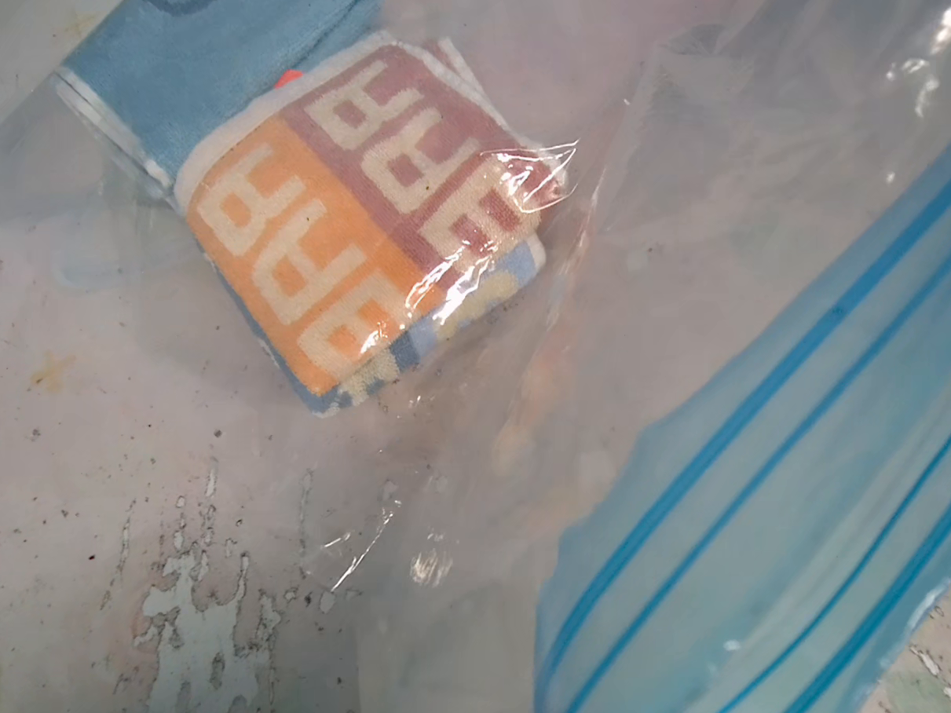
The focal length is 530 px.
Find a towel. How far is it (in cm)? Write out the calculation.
Location: (367, 195)
Edge pixels: (239, 301), (499, 116)
Size in the image = √((499 - 239)² + (301 - 116)²) = 319 px
Physical size ≈ 11.4 cm
Depth = focal length · physical size / size in the image = 530 · 11.4 / 319 = 18.9 cm
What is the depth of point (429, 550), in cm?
21.2
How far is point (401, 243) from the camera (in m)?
0.186
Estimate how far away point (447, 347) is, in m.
0.231
